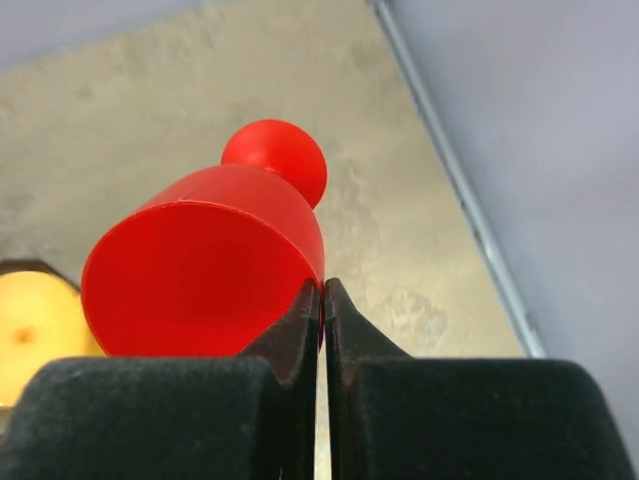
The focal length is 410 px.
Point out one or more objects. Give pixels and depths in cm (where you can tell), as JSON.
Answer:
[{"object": "tan table", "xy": [196, 114], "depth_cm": 53.2}, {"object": "red wine glass", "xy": [212, 264]}]

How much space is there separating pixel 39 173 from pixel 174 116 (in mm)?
185

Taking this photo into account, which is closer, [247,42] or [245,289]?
[245,289]

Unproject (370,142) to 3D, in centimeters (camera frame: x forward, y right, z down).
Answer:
(52.7, 6.7, -12.7)

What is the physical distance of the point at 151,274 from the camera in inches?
5.61

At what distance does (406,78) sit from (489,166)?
0.172 metres

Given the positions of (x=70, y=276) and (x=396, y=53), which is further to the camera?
(x=396, y=53)

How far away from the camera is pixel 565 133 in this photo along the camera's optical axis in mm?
342

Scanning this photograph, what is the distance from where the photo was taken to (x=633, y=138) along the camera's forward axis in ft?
0.922

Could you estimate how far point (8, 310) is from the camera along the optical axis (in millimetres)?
232

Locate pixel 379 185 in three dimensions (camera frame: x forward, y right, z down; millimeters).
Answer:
(518, 76, -69)

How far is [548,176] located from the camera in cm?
38.3

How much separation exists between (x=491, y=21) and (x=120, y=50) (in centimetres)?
46.6

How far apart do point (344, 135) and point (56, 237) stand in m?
0.386

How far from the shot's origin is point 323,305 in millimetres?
120

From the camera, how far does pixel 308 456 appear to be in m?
0.069

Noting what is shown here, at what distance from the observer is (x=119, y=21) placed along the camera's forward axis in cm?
53.7

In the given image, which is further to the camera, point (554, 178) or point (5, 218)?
point (5, 218)
